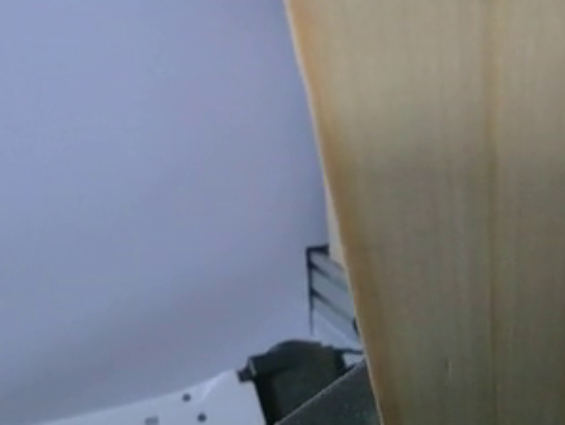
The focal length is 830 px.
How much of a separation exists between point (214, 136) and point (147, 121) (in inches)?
2.42

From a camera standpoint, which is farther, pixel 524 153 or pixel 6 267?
pixel 6 267

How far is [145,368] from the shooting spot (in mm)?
878

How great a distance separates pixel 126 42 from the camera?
2.664ft

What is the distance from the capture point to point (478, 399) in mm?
75

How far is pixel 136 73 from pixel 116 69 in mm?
16

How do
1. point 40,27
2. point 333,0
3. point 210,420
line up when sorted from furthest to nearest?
point 40,27
point 210,420
point 333,0

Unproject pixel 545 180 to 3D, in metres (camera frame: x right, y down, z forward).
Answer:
(0.019, -0.002, 0.057)

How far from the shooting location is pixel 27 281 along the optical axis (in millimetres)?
833

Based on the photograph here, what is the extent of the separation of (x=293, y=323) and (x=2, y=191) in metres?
0.30

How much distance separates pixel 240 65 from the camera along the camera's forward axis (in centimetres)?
84.0

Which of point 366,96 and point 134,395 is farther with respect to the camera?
point 134,395

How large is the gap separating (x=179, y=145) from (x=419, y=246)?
788 mm

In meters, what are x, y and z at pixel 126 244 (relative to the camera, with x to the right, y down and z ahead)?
(-0.141, 0.031, 0.849)

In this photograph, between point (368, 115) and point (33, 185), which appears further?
point (33, 185)

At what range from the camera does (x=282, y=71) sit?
850mm

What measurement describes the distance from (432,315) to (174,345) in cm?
83.0

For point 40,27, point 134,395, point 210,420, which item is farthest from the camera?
point 134,395

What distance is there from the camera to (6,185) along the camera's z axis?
0.81 metres

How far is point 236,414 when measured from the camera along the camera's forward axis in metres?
0.56

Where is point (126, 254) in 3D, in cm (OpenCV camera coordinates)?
(-14.1, 4.0, 85.1)

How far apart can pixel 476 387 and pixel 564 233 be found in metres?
0.02

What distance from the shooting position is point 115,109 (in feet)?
2.69
